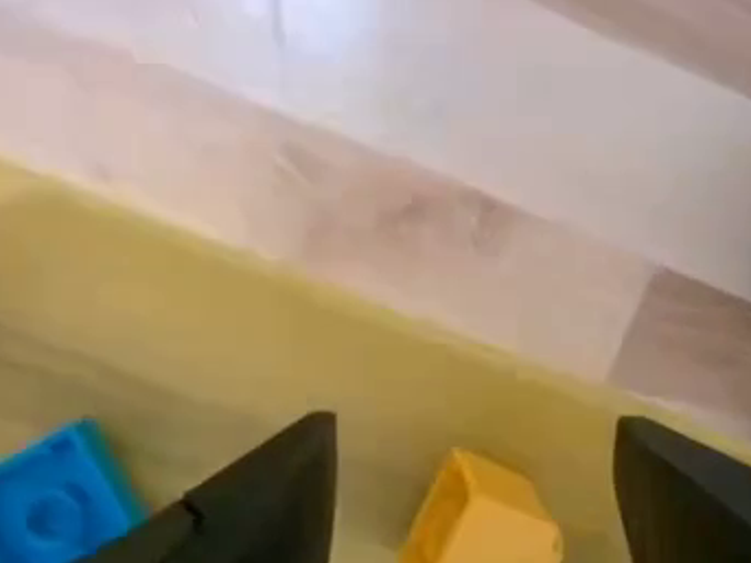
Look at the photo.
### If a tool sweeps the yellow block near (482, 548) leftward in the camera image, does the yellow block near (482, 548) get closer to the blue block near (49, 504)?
yes

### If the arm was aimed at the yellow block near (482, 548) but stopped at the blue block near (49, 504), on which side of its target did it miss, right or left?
left

